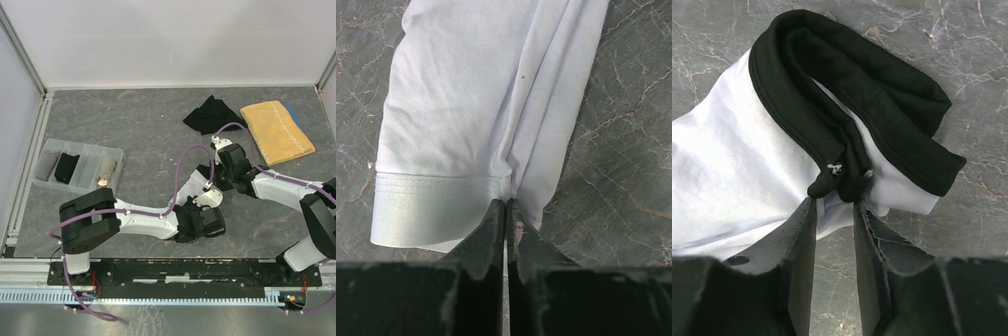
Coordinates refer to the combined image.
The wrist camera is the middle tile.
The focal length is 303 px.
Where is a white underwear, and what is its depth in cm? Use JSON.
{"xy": [461, 105], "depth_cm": 12.9}
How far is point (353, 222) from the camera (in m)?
0.207
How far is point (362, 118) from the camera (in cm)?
19.2
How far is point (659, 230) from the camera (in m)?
0.132
